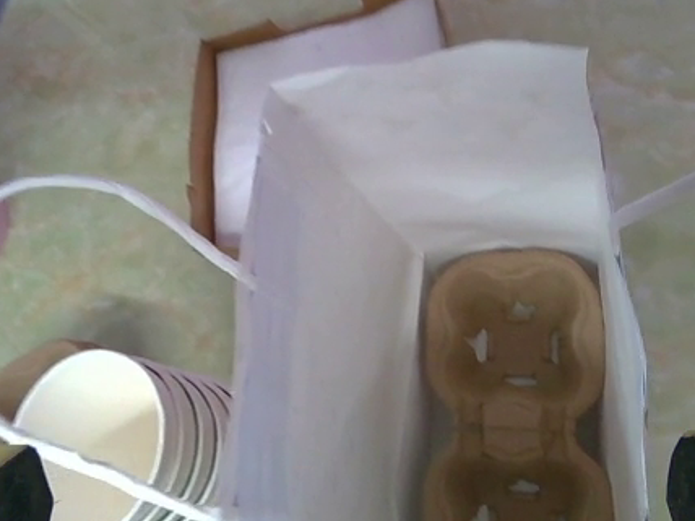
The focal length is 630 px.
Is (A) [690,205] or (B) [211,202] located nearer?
(A) [690,205]

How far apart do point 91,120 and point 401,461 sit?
469mm

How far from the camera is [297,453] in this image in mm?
240

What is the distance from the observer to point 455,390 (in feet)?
1.307

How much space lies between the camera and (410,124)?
24.8cm

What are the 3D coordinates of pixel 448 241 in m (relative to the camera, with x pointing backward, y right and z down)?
(-0.387, 0.062, -0.012)

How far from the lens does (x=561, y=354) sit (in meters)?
0.404

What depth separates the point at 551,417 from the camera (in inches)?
14.54

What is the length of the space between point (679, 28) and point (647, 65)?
1.49 inches

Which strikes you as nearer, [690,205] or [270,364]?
[270,364]

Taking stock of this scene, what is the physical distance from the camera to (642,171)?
438mm

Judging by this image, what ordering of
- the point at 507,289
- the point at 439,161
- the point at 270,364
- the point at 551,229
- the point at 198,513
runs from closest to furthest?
1. the point at 198,513
2. the point at 270,364
3. the point at 439,161
4. the point at 551,229
5. the point at 507,289

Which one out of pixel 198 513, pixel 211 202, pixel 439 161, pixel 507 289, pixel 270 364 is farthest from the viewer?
pixel 211 202

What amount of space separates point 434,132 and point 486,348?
0.219m

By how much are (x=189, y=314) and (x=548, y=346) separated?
287 mm

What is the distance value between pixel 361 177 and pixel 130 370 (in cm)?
14.7

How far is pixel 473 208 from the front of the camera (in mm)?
326

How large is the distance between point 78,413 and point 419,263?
0.720 feet

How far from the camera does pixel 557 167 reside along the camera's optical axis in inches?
10.65

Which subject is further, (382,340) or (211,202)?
(211,202)

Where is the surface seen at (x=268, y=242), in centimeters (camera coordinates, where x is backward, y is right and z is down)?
(-22.4, -2.8, -0.7)

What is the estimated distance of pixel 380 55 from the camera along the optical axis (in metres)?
0.505

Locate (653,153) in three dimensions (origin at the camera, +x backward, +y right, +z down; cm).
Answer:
(-43.8, 21.5, -7.5)
